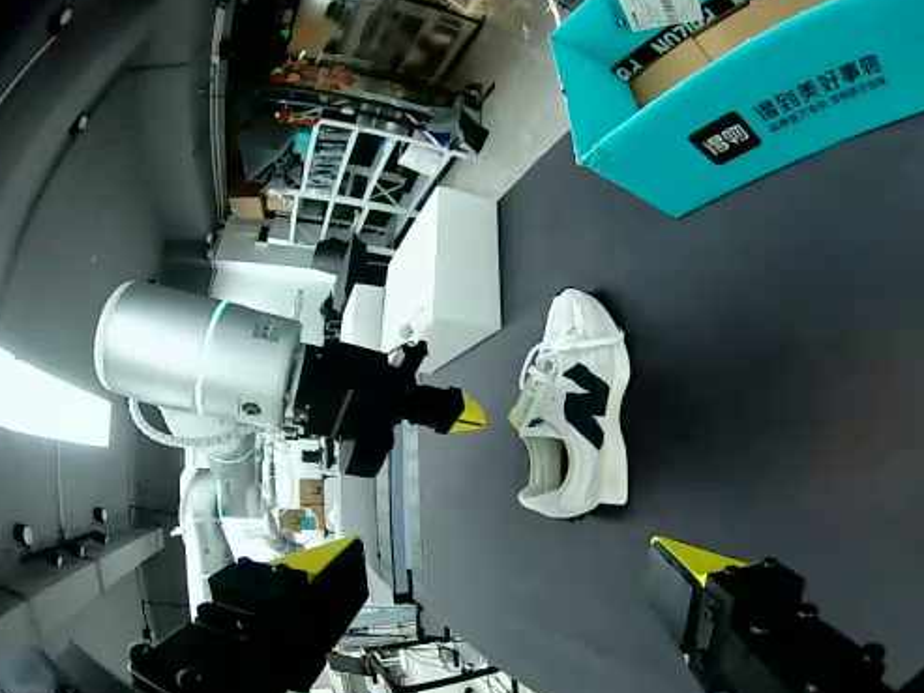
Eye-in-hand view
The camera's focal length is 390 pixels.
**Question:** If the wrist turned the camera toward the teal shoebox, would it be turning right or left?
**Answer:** right

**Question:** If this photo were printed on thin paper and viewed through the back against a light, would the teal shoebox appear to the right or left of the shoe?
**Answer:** left

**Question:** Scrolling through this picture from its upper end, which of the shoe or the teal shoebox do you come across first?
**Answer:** the teal shoebox

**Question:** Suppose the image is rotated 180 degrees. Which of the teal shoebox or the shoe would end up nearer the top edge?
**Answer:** the shoe

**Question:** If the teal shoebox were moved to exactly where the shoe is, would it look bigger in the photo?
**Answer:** no

